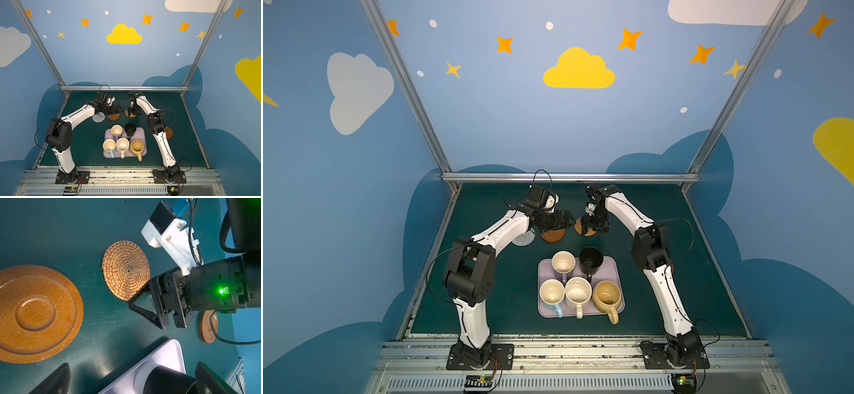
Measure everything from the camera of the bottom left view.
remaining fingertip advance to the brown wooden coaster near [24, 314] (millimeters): 63
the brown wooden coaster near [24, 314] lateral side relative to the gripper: left
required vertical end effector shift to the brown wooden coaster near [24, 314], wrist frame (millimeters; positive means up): +5
